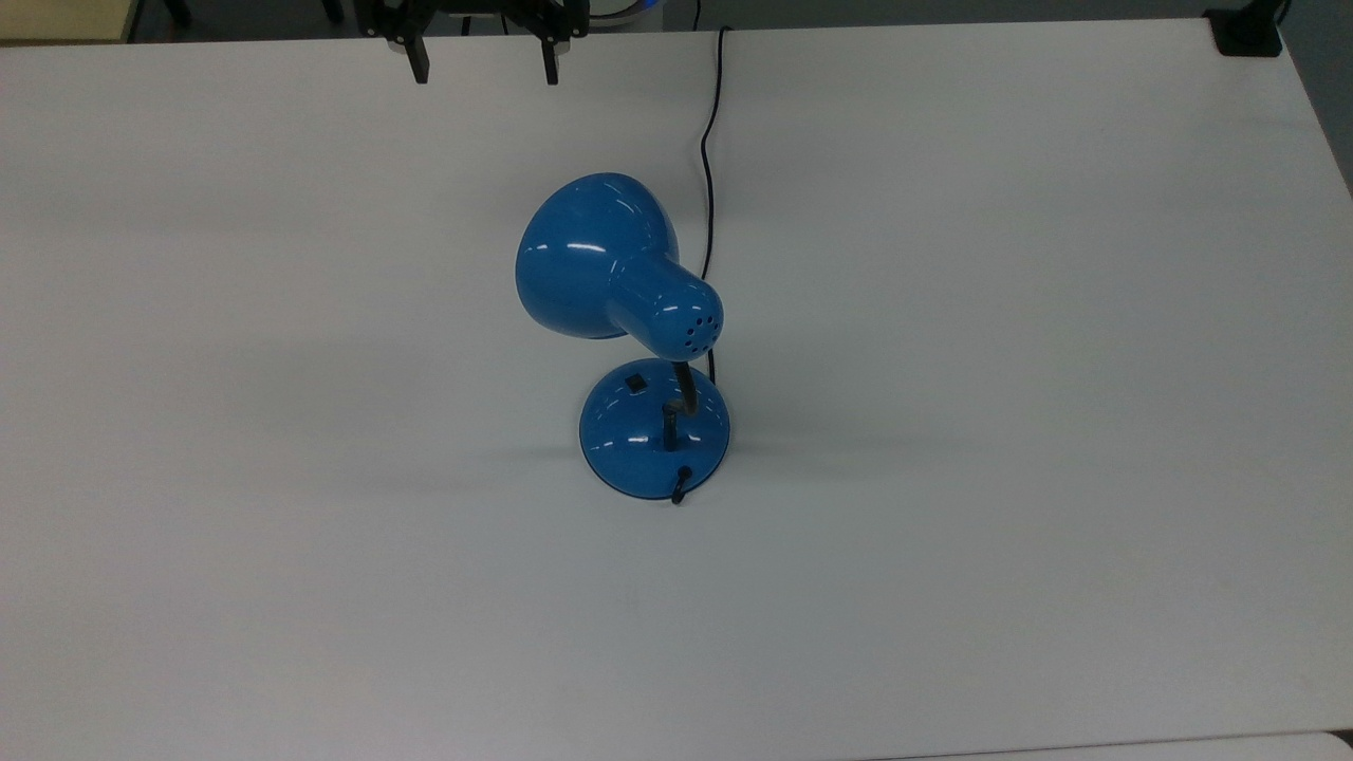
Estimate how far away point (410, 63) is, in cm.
65.2
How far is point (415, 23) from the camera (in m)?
0.614
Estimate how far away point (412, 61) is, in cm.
65.0
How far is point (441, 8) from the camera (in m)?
0.610
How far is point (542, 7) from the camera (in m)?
0.634
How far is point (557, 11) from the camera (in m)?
0.631
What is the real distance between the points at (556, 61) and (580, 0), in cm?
4.7
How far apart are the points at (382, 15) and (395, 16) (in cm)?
0.9
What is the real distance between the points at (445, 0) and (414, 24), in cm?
2.7
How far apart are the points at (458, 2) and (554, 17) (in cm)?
6.3
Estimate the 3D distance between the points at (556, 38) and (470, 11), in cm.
5.8
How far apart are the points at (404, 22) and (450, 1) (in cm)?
3.7
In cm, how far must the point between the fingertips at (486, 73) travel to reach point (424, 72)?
4.3
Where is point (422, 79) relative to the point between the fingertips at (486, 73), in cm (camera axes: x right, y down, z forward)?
-4.4, 0.7, -0.9
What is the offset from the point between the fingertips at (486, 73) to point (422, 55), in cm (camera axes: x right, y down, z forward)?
-4.2, -0.8, -1.4
